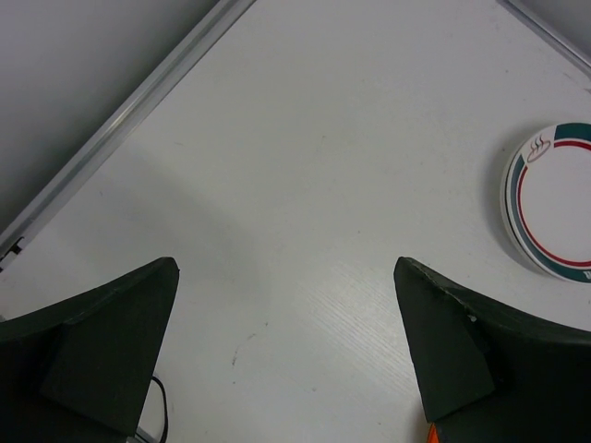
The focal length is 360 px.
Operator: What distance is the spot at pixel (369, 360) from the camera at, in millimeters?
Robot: 408 mm
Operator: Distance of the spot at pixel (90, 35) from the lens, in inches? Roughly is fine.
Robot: 16 in
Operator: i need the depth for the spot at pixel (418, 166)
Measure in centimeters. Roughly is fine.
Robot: 45 cm
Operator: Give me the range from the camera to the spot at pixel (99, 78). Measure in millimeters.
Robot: 470 mm
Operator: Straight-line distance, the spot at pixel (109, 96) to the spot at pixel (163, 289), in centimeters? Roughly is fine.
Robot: 46 cm
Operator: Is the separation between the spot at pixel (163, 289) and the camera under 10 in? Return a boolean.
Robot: True
